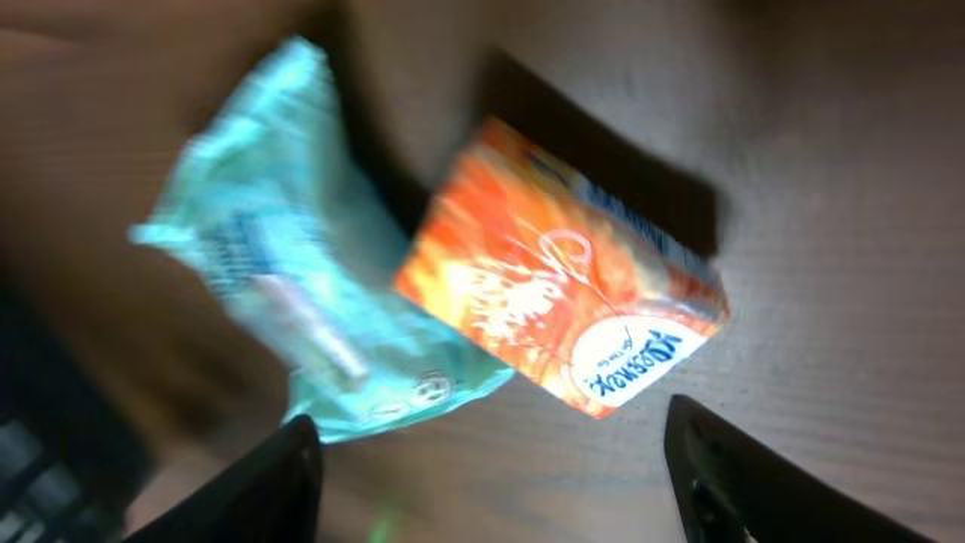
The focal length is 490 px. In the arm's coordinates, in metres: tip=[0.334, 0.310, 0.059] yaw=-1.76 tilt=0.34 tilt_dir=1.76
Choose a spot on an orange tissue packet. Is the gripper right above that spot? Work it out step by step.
Orange tissue packet: pixel (540, 269)
Spot straight below the gripper: (528, 324)
Gap right in the picture ~ 0.002 m
Gap up in the picture ~ 0.018 m
Picture right, in the arm's axes = (cos(yaw), sin(yaw)) = (cos(-1.76), sin(-1.76)) = (-0.188, -0.982)
Picture up, in the arm's axes = (-sin(yaw), cos(yaw)) = (0.982, -0.188)
Move = gap right * picture right + gap up * picture up = 0.002 * (-0.188, -0.982) + 0.018 * (0.982, -0.188) = (0.017, -0.005) m
Target = tip + move = (0.334, 0.310) + (0.017, -0.005) = (0.351, 0.305) m
Distance to move = sqrt(0.017**2 + (-0.005)**2) = 0.018 m
Lined up (within 0.02 m)? 0.018 < 0.02, so yes
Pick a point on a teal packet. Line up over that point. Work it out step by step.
Teal packet: pixel (269, 216)
Spot straight below the gripper: (528, 324)
Gap right in the picture ~ -0.066 m
Gap up in the picture ~ 0.026 m
Picture right, in the arm's axes = (cos(yaw), sin(yaw)) = (cos(-1.76), sin(-1.76)) = (-0.188, -0.982)
Picture up, in the arm's axes = (-sin(yaw), cos(yaw)) = (0.982, -0.188)
Move = gap right * picture right + gap up * picture up = -0.066 * (-0.188, -0.982) + 0.026 * (0.982, -0.188) = (0.038, 0.060) m
Target = tip + move = (0.334, 0.310) + (0.038, 0.060) = (0.372, 0.370) m
Distance to move = sqrt(0.038**2 + 0.060**2) = 0.071 m
Lined up already (within 0.02 m)? 0.071 >= 0.02, so no
